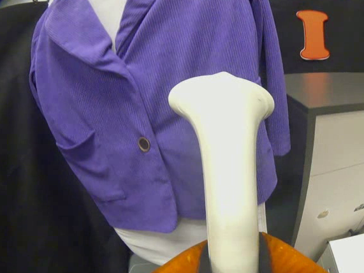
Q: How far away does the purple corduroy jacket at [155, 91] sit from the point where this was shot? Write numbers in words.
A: Eleven inches
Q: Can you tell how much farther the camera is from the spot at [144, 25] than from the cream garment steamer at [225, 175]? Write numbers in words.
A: Six inches
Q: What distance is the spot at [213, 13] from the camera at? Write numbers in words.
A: Ten inches
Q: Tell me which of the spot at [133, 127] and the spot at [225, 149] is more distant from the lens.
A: The spot at [133, 127]
